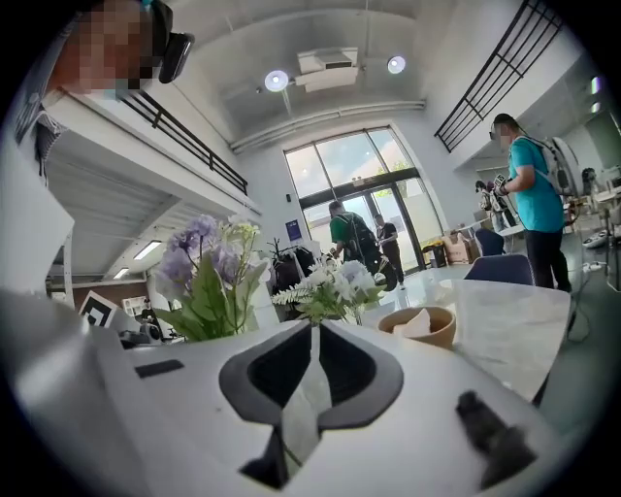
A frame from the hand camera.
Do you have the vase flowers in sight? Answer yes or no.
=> Yes.
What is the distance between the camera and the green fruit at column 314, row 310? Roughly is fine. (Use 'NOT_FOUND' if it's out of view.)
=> NOT_FOUND
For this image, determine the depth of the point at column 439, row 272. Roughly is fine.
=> Roughly 2.8 m from the viewpoint.
